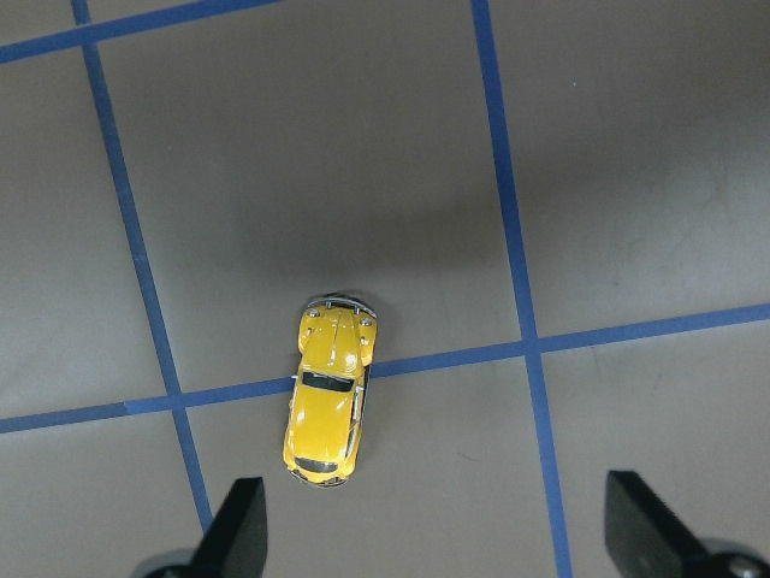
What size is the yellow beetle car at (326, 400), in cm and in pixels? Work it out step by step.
Real span: about 12.1 cm
Edges: (314, 484), (343, 295)
Apparent span = sqrt((343 - 314)^2 + (484 - 295)^2) = 191 px
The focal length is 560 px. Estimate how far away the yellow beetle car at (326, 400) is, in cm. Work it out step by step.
Distance from the camera = focal length * real span / apparent span = 560 * 12.1 / 191 = 35.5 cm
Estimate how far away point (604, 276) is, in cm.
34.5
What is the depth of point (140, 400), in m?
0.379
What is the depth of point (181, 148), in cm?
34.9
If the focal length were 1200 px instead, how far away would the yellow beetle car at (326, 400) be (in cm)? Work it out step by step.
Distance from the camera = focal length * real span / apparent span = 1200 * 12.1 / 191 = 76.0 cm
